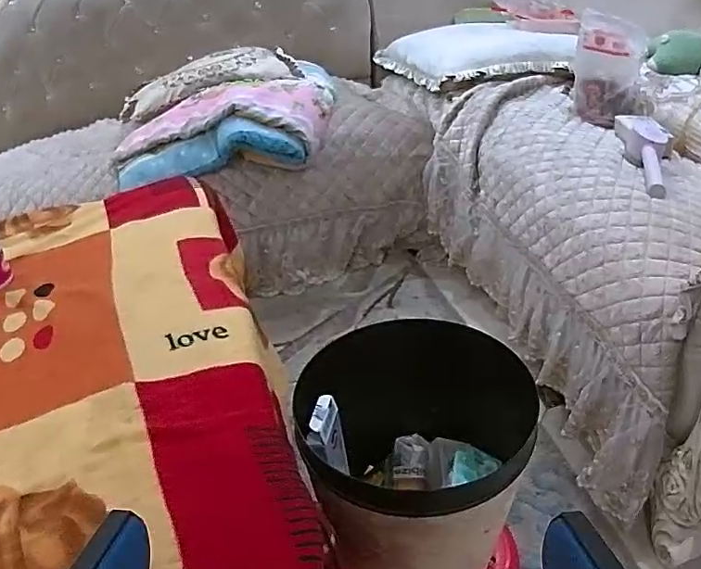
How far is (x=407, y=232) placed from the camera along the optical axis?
4.841 ft

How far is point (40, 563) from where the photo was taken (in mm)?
311

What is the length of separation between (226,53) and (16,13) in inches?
30.25

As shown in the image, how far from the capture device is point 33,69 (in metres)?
1.545

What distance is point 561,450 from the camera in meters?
0.958

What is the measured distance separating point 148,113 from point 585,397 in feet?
3.817

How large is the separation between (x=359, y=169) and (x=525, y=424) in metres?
0.987

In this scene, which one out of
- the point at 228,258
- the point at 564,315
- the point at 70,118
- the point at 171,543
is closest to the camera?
the point at 171,543

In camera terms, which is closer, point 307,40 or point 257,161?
point 257,161

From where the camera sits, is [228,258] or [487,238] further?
[487,238]

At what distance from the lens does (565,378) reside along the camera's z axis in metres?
0.949

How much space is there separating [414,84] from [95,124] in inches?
38.60

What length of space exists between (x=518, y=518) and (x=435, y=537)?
0.524 metres

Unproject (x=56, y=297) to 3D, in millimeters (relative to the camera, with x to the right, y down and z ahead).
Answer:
(-329, 6, 583)

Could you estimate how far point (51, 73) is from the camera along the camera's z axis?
1565 mm

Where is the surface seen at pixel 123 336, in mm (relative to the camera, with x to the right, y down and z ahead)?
(-214, 45, 509)

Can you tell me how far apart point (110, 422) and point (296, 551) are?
0.621 feet

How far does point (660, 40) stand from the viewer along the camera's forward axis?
1.169 m

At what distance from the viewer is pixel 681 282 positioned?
71.9cm

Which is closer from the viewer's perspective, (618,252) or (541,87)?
(618,252)

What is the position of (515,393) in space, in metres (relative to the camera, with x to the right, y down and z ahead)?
(0.146, 0.094, 0.486)

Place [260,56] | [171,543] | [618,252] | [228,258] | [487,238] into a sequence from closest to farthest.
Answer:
[171,543]
[228,258]
[618,252]
[487,238]
[260,56]

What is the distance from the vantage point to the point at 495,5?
1721 millimetres
